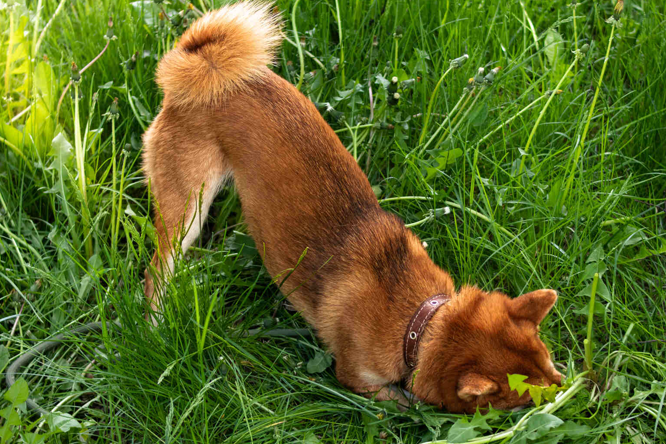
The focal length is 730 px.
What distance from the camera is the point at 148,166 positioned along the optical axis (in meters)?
3.41

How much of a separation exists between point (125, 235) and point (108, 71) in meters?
1.04

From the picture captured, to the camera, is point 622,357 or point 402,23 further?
point 402,23

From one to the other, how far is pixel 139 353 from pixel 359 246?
976 millimetres

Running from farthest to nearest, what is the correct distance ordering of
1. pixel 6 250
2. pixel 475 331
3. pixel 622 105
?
1. pixel 622 105
2. pixel 6 250
3. pixel 475 331

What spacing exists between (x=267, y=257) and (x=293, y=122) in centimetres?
61

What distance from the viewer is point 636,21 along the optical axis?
14.0 ft

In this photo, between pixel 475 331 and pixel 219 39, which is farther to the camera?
pixel 219 39

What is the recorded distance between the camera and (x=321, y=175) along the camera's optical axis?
3.06 meters

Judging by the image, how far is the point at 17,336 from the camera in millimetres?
3017

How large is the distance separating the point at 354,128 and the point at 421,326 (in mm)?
1151

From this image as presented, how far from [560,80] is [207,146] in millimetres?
1738

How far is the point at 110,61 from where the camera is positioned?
385cm

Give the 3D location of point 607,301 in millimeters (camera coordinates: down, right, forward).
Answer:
(337, 1167, 3135)

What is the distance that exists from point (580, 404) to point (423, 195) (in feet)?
3.86

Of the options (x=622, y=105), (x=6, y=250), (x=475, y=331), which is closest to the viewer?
(x=475, y=331)

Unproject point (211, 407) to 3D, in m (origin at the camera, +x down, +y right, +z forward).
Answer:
(0.70, -0.46, 2.75)

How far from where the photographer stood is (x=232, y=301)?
334cm

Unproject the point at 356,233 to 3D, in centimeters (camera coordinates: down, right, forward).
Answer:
(5, 10, 306)

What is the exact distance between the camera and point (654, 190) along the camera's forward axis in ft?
12.0

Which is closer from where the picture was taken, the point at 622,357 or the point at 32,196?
the point at 622,357

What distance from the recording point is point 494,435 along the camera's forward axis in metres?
2.55

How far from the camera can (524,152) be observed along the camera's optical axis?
131 inches
